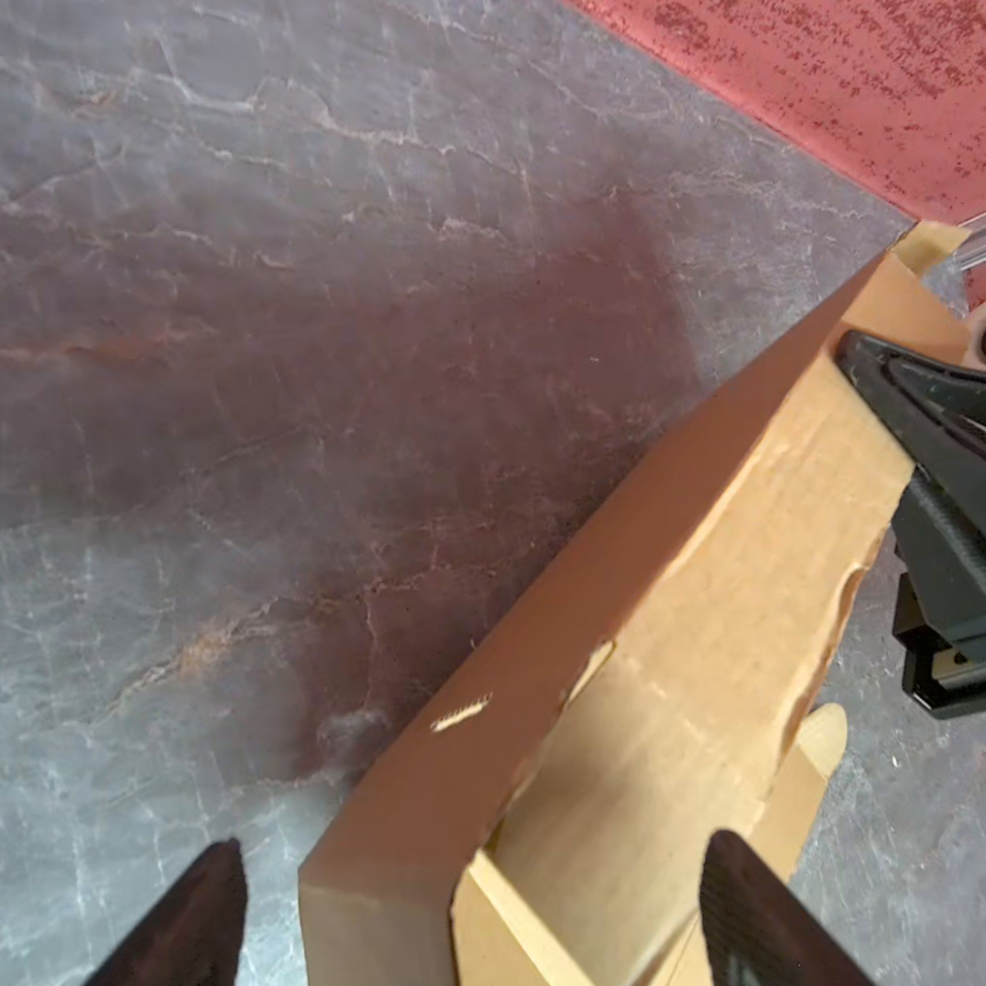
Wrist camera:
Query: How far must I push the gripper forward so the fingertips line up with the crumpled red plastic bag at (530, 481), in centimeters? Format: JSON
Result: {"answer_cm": null}
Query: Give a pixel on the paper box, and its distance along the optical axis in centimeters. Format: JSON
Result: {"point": [687, 646], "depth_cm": 13.1}
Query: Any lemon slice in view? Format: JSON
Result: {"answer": false}
